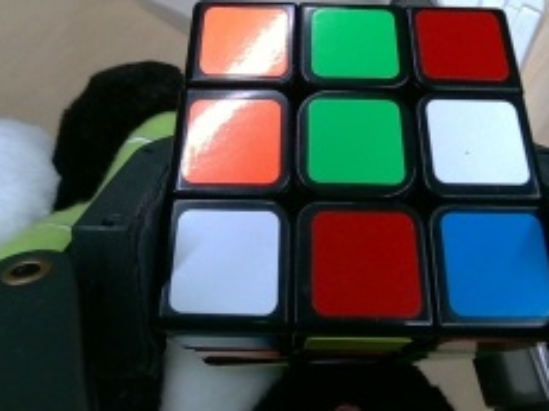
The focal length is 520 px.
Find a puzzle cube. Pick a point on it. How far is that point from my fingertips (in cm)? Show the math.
Where the fingertips would meet: pixel (341, 182), depth ≈ 11.4 cm
Puzzle cube: pixel (360, 157), depth ≈ 8.5 cm
Forward = object depth - fingertip depth = 8.5 - 11.4 = -2.9 cm
Right of the fingertips ≈ 0.1 cm
Down from the fingertips ≈ -0.6 cm
Distance = sqrt(forward^2 + right^2 + down^2) = sqrt((-2.9)^2 + 0.1^2 + (-0.6)^2) = 3.0 cm
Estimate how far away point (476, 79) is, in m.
0.093
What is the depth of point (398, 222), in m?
0.080
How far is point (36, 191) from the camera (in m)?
0.147
